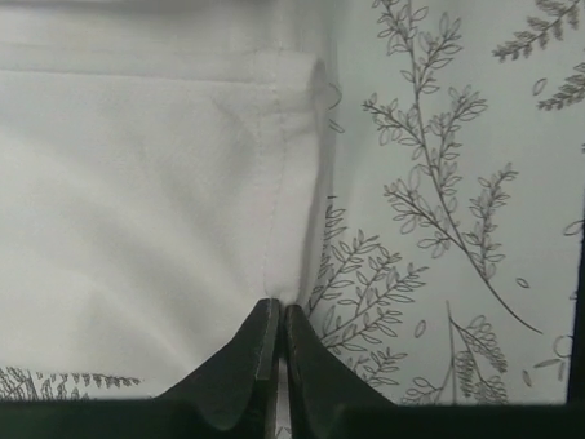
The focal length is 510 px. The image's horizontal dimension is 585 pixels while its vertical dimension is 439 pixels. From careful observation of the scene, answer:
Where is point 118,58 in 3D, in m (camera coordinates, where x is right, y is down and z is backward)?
(-0.053, -0.049, -0.157)

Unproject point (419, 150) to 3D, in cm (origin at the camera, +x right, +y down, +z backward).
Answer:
(3.8, -2.1, -15.4)

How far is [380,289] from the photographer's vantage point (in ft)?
0.514

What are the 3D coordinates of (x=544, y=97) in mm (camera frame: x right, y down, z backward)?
(73, -35, -150)

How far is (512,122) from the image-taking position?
0.151 metres

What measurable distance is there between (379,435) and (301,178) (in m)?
0.125

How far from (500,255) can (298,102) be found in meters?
0.076

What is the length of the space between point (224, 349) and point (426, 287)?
76 mm

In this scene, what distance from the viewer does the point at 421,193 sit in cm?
15.4

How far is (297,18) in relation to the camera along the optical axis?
15.3 centimetres

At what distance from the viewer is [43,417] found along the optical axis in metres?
0.032

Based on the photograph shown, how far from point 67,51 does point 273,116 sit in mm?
67

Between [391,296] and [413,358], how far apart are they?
0.021m

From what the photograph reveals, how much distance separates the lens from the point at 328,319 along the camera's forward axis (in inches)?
6.24

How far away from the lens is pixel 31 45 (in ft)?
0.517

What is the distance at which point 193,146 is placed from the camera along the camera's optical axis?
0.155 m

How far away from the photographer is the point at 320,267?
0.518 feet

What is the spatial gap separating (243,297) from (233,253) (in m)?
0.014
